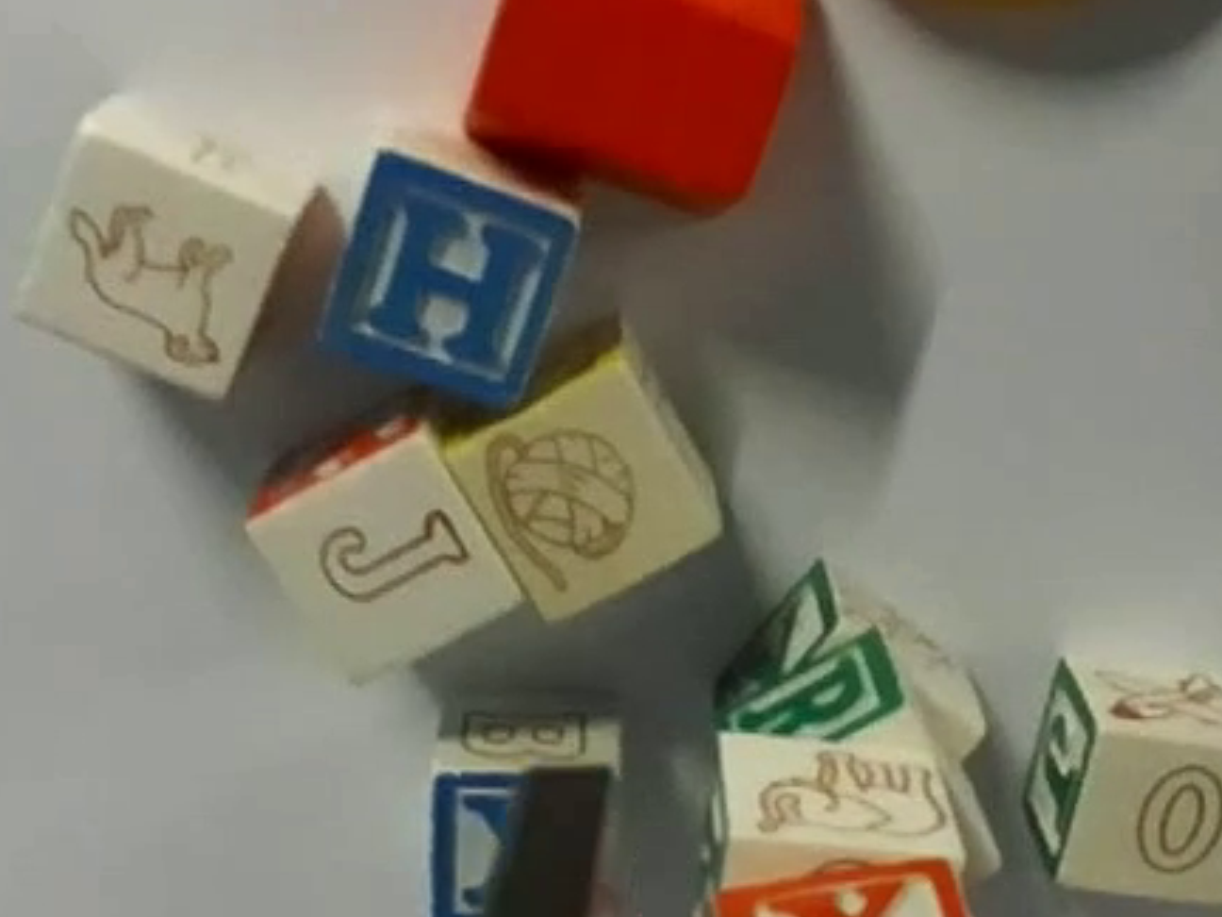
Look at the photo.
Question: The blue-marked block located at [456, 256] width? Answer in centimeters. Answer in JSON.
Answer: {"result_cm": 2.9}

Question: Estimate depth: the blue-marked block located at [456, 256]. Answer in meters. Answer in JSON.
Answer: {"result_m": 0.284}

